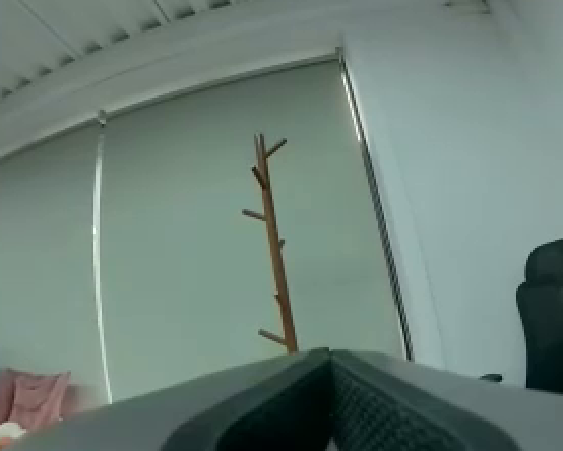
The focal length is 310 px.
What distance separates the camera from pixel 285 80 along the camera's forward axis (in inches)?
76.67

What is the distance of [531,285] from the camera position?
1.136m

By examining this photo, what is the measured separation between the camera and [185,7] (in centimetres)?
177.4

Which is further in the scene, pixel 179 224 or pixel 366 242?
pixel 179 224

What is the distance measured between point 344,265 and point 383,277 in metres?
0.224

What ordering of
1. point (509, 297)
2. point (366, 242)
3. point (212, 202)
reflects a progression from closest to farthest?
point (509, 297) < point (366, 242) < point (212, 202)

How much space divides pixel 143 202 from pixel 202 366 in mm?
1113

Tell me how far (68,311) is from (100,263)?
0.462 meters

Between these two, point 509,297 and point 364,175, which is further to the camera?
point 364,175

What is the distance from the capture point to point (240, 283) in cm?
178.6

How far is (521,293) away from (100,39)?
3.117 metres

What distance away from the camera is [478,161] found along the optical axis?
138.3 cm

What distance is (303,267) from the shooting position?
1718 mm

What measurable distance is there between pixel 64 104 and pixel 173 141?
1096 mm

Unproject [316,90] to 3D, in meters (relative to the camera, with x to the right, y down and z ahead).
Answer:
(0.213, -0.891, 1.887)

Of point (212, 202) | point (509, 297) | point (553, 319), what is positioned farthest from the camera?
point (212, 202)

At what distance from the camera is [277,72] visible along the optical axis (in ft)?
6.471

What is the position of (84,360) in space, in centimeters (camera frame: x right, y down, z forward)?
(-137.1, 94.5, 192.8)

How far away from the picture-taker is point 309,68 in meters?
1.926

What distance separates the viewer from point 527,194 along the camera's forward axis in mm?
1298

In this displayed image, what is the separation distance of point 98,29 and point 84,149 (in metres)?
0.920

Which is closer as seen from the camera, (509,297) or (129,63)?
(509,297)

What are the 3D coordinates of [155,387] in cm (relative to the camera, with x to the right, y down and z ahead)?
(-80.0, 101.2, 180.6)
